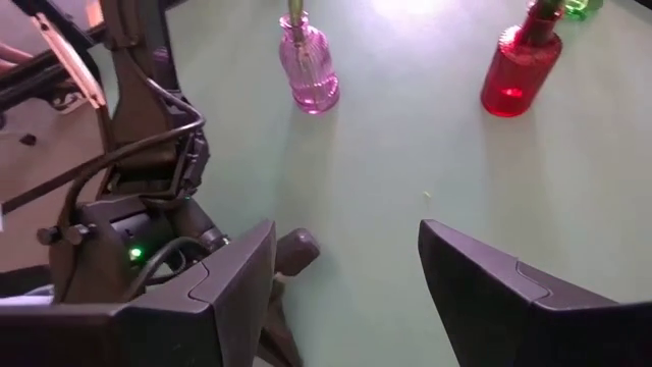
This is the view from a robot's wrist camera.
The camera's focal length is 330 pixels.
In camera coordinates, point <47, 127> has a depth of 67.7 in.
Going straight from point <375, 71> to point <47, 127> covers 77.9 in.
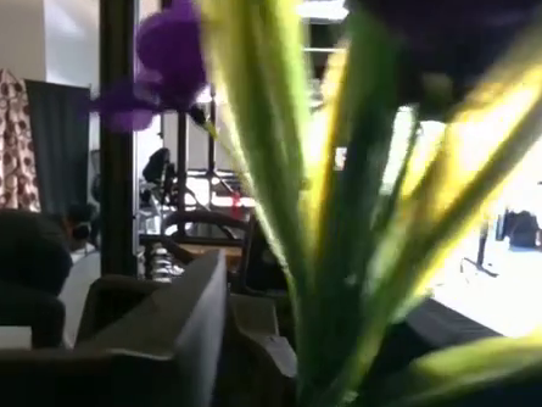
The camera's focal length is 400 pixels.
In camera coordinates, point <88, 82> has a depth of 163.8 in.
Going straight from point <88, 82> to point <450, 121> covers 186.6 in.
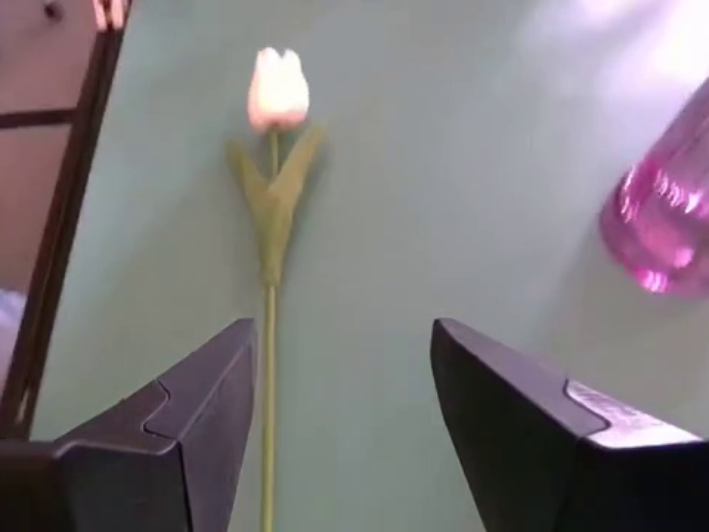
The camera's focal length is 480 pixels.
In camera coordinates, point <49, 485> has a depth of 1.2 in.
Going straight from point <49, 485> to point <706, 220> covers 9.0 in.
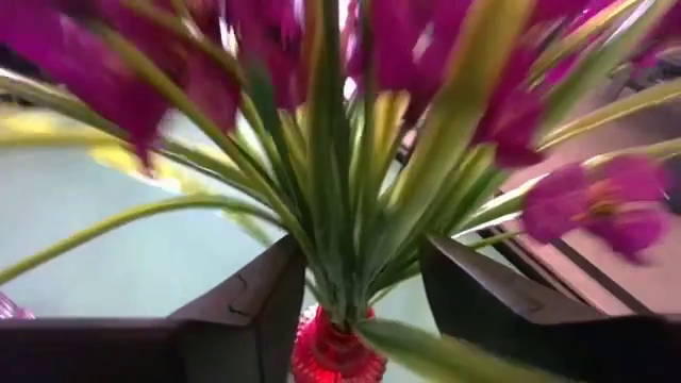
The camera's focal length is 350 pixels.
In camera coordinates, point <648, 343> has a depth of 1.5 in.
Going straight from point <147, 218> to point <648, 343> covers 15.7 in.
